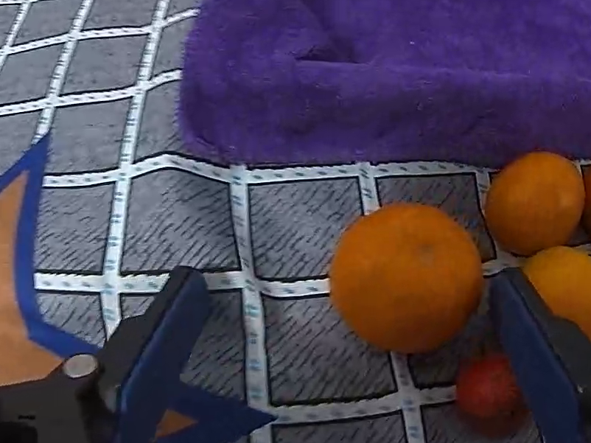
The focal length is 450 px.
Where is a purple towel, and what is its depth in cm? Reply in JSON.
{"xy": [474, 26], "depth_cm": 20.4}
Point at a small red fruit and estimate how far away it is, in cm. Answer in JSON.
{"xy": [485, 390], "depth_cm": 10.2}
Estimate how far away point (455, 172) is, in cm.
15.7
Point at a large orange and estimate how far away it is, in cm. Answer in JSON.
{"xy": [406, 276], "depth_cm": 10.6}
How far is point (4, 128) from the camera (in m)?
0.146
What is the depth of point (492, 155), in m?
0.155
